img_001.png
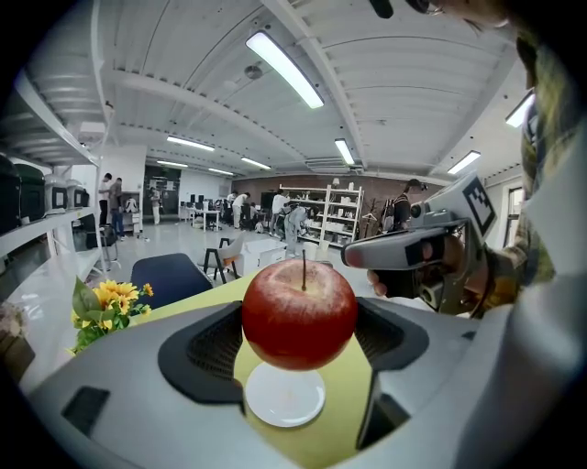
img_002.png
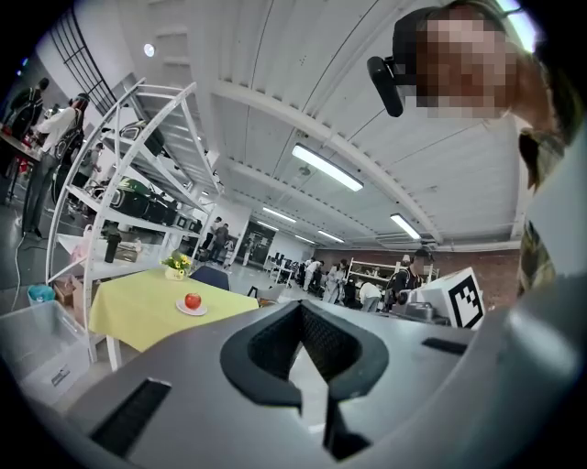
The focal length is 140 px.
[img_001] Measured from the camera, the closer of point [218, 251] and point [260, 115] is point [218, 251].
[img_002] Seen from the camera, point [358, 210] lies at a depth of 3.43 metres.
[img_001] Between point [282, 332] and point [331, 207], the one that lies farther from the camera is point [331, 207].
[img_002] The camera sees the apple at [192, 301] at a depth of 0.53 metres.
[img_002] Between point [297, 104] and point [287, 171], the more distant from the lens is point [287, 171].
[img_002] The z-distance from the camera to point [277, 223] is 5.74 metres.
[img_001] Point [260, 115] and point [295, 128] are 0.81 metres apart.
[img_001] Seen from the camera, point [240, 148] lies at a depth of 3.83 metres.
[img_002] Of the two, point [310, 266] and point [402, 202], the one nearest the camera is point [402, 202].
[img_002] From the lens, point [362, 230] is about 4.19 metres away.
